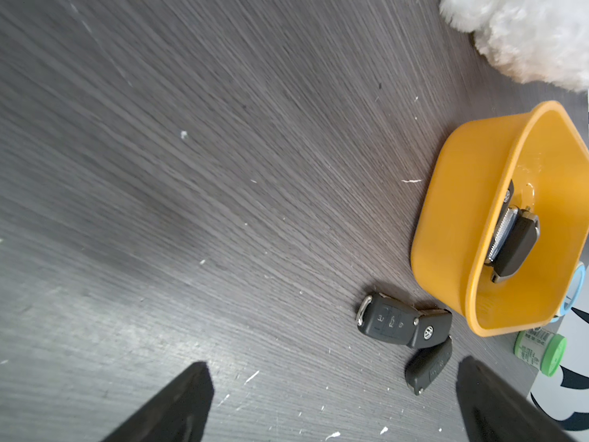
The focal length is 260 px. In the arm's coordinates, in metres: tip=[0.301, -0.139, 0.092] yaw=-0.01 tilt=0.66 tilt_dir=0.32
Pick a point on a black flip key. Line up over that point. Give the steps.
Black flip key: pixel (433, 327)
Spot straight below the gripper: (252, 289)
Offset right in the image ≈ 0.162 m
Offset up in the image ≈ -0.077 m
Image right, in the arm's axes = (cos(yaw), sin(yaw)) = (cos(-0.01), sin(-0.01)) = (1.000, -0.010)
Image up, in the arm's axes = (-sin(yaw), cos(yaw)) = (0.010, 1.000)
Move = offset right × image right + offset up × image up = 0.162 × (1.000, -0.010) + (-0.077) × (0.010, 1.000) = (0.161, -0.079) m
New position = tip + move = (0.301, -0.139) + (0.161, -0.079) = (0.462, -0.218) m
Length of the move = √(0.161² + (-0.079)²) = 0.179 m
Lined up before the move (within 0.02 m)? 0.179 ≥ 0.02, so no
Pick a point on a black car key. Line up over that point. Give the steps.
Black car key: pixel (428, 363)
Spot straight below the gripper: (252, 289)
Offset right in the image ≈ 0.160 m
Offset up in the image ≈ -0.115 m
Image right, in the arm's axes = (cos(yaw), sin(yaw)) = (cos(-0.01), sin(-0.01)) = (1.000, -0.010)
Image up, in the arm's axes = (-sin(yaw), cos(yaw)) = (0.010, 1.000)
Move = offset right × image right + offset up × image up = 0.160 × (1.000, -0.010) + (-0.115) × (0.010, 1.000) = (0.159, -0.117) m
New position = tip + move = (0.301, -0.139) + (0.159, -0.117) = (0.460, -0.256) m
Length of the move = √(0.159² + (-0.117)²) = 0.197 m
Lined up before the move (within 0.02 m)? 0.197 ≥ 0.02, so no
